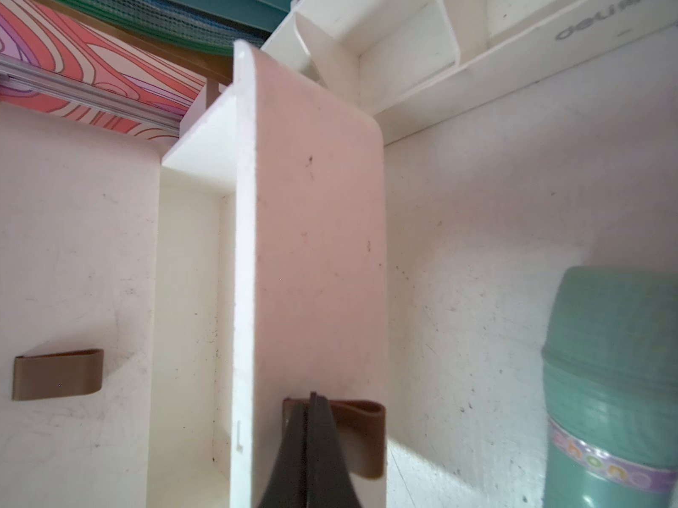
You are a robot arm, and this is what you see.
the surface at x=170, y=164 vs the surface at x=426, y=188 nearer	the surface at x=170, y=164
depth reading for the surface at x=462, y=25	16 cm
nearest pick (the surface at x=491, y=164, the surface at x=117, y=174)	the surface at x=117, y=174
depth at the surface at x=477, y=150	19 cm
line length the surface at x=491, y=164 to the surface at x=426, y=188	4 cm
